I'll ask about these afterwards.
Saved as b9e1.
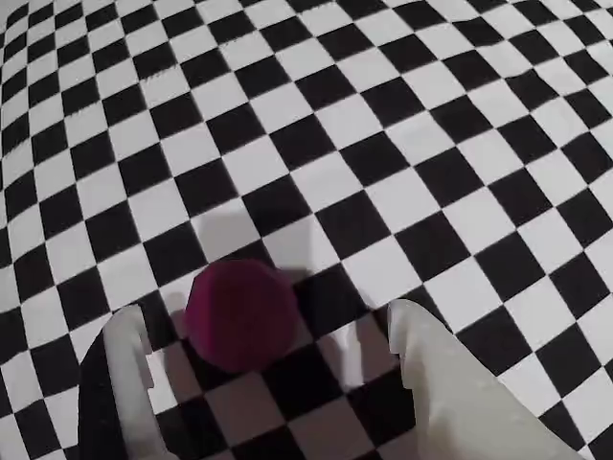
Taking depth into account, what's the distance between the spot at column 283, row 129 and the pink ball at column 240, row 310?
Approximately 86 mm.
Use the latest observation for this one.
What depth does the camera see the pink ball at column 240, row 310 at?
The camera is 141 mm from the pink ball at column 240, row 310.
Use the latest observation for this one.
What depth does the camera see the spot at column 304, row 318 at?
About 169 mm.
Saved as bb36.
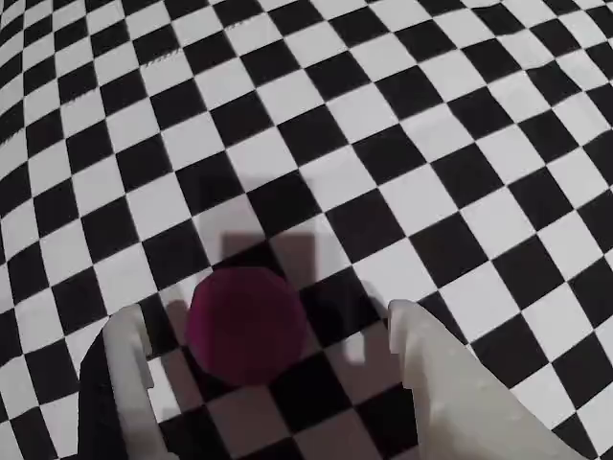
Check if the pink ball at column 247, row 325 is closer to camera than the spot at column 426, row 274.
Yes
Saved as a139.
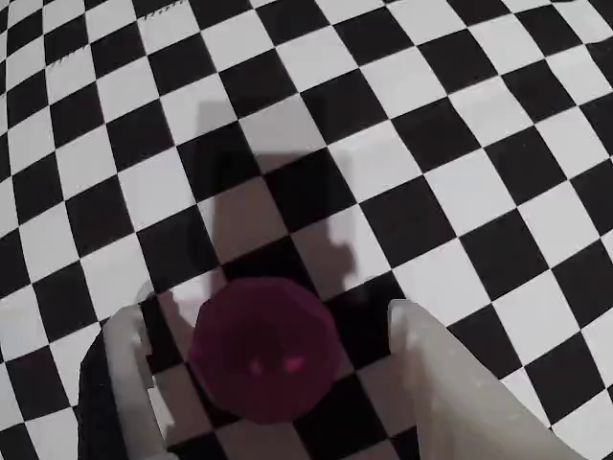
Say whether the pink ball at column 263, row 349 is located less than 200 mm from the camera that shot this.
Yes
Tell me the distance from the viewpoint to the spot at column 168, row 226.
Roughly 143 mm from the viewpoint.
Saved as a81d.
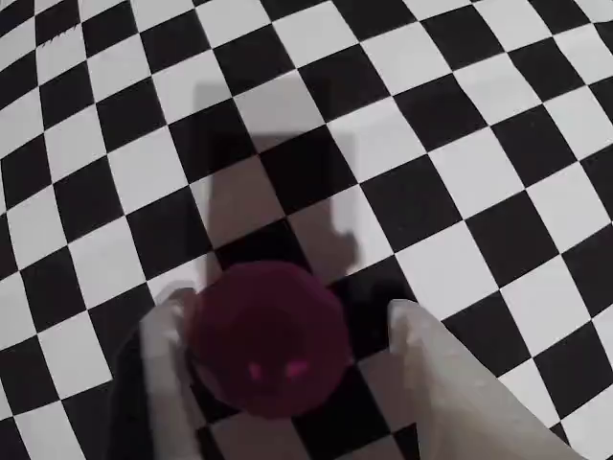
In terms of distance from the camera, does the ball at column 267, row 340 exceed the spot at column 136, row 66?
No
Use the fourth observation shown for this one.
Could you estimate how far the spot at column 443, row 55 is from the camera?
146 mm or so.
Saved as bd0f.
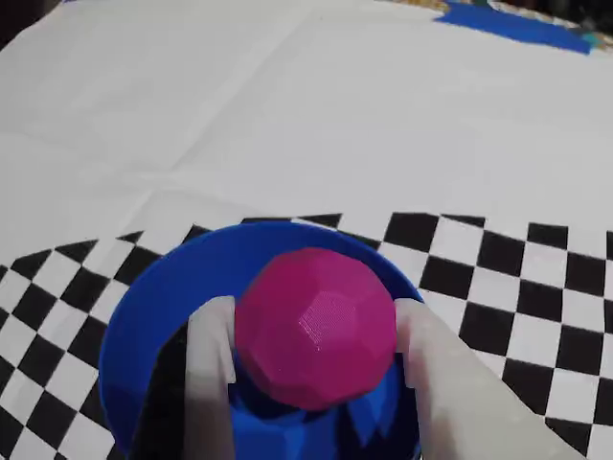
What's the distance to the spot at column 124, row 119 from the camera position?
About 282 mm from the camera.
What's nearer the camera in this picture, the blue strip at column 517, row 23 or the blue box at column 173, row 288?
The blue box is nearer.
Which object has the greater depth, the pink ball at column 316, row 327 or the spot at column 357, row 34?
the spot at column 357, row 34
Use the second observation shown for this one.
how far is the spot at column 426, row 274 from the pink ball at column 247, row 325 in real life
Best guess: 62 mm.
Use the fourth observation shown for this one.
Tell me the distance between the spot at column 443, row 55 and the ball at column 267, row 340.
Straight line: 98 mm.
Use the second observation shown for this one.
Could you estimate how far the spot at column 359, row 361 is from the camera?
I'd say 155 mm.
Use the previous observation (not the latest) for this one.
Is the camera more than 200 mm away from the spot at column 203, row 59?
No
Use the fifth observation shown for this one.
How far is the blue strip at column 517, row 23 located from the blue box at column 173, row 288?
Around 320 mm.
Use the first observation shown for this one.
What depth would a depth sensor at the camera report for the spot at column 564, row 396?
Somewhere near 154 mm.
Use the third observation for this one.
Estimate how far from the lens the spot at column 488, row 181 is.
I'd say 145 mm.
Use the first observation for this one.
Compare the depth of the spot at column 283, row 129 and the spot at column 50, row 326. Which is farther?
The spot at column 283, row 129 sits farther back.
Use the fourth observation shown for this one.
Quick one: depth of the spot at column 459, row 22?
Looks like 150 mm.
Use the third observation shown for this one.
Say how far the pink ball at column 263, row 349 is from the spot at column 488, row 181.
They're about 80 mm apart.
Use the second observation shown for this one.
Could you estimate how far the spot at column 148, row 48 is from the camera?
Around 209 mm.
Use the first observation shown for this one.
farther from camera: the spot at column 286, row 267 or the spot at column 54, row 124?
The spot at column 54, row 124 is the farther one.
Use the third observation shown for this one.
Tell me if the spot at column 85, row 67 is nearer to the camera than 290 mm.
Yes
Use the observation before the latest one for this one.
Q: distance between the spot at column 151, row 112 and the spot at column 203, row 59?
23 mm or so.
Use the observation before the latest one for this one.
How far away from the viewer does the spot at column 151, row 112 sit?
It's 143 mm away.
